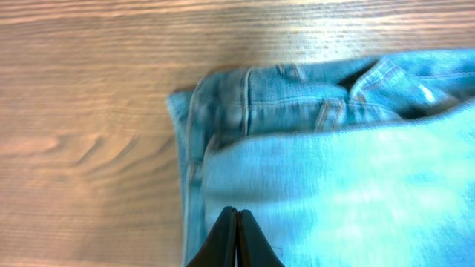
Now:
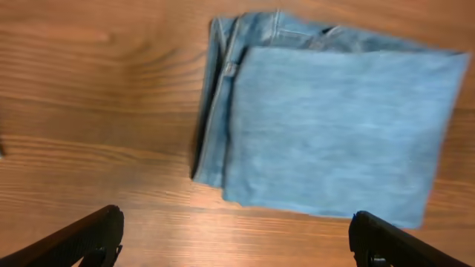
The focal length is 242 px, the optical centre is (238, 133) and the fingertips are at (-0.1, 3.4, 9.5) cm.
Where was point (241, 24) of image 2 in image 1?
[195, 104]
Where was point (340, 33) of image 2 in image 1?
[387, 75]
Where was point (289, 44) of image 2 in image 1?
[280, 121]
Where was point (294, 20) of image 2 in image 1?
[280, 80]
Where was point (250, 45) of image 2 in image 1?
[216, 134]
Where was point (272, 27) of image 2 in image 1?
[241, 105]
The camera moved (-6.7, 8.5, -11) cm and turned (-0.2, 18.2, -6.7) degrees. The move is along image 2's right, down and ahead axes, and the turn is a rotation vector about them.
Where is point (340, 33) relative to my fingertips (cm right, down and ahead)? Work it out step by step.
Same point in image 1: (387, 75)
Lens distortion: small
Corrected for the turn = (387, 75) rotated by (0.2, -18.2, 6.7) degrees = (301, 93)
Disparity in y = 93 - 33 = 60 px
Pixels from centre = 93 - 133 = -40 px
Depth = (focal length × move down - pixels from centre × move ahead) / disparity = (242 × 8.5 - (-40) × (-11)) / 60 = (2057 - 440) / 60 = 1617 / 60 = 26.9 cm
Right of the camera ≈ 11.5 cm
Down from the camera ≈ -11.4 cm
Offset = (right, down, depth) - fingertips = (11.5, -11.4, 26.9) - (-0.1, 3.4, 9.5) = (11.6, -14.8, 17.4) cm
Between the fingers? no
